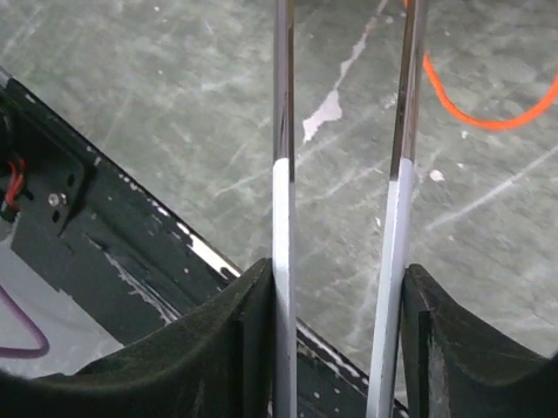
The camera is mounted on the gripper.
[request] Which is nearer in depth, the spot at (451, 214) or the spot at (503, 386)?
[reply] The spot at (503, 386).
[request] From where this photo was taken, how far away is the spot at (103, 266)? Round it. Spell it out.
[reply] Forty-three centimetres.
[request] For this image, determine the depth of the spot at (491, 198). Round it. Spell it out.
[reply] Twenty-eight centimetres.
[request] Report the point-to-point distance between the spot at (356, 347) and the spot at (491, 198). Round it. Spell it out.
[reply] Thirteen centimetres.
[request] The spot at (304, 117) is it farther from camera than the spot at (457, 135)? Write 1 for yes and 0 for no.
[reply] 1
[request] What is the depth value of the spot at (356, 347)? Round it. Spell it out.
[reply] Thirty-three centimetres.
